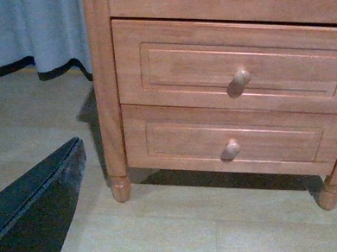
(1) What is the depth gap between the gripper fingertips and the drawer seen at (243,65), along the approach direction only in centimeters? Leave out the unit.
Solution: 34.0
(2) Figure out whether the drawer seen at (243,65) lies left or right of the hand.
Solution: right
